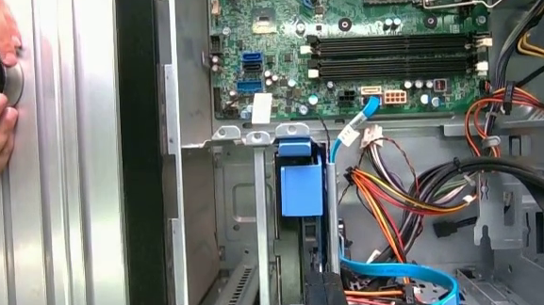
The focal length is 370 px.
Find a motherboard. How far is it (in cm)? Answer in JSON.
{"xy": [322, 24], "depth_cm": 33.0}
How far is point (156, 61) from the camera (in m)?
0.180
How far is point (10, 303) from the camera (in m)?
0.364
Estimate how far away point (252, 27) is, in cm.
33.2
